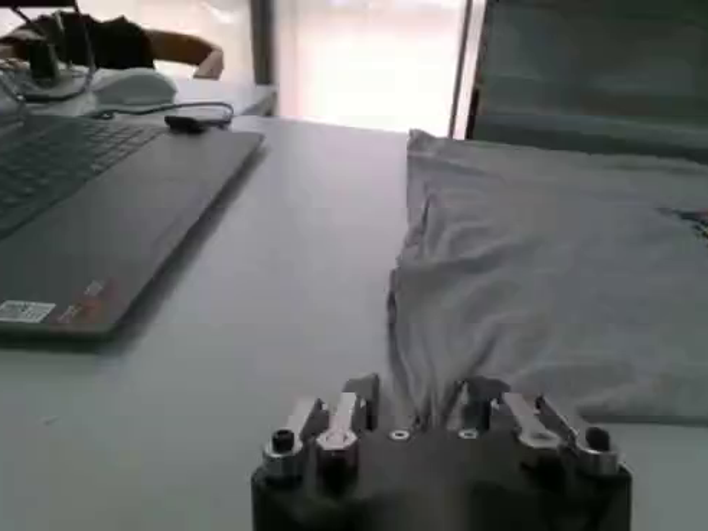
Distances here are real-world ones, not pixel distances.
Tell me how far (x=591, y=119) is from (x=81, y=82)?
1020mm

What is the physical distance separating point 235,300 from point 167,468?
0.376ft

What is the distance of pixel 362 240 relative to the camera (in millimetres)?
363

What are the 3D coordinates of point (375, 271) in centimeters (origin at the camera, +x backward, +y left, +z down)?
(-32.4, -1.5, 0.4)

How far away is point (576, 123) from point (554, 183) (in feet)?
2.28

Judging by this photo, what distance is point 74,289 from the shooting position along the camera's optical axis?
27.1 cm

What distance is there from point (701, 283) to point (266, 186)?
14.39 inches

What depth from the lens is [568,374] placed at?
236 millimetres

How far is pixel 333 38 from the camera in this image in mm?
1642

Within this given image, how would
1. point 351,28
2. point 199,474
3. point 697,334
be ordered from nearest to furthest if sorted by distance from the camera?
point 199,474
point 697,334
point 351,28

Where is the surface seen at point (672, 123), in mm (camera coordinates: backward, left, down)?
(-1084, -771, -345)

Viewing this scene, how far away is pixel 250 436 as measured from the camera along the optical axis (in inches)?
8.06

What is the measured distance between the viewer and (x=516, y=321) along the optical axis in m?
0.28

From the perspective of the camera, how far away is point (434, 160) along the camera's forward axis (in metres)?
0.52

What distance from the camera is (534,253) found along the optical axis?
1.167 ft

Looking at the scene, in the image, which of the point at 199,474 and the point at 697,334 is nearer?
the point at 199,474

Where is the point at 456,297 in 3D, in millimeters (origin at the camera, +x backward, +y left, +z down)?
(-296, -65, 20)

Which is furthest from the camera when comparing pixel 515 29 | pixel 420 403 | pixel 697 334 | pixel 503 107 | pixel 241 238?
pixel 515 29

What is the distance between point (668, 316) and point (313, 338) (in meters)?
0.23

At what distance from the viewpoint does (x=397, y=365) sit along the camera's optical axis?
9.65 inches

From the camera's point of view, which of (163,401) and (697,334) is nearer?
(163,401)

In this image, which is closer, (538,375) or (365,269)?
(538,375)

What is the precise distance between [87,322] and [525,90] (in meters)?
1.29
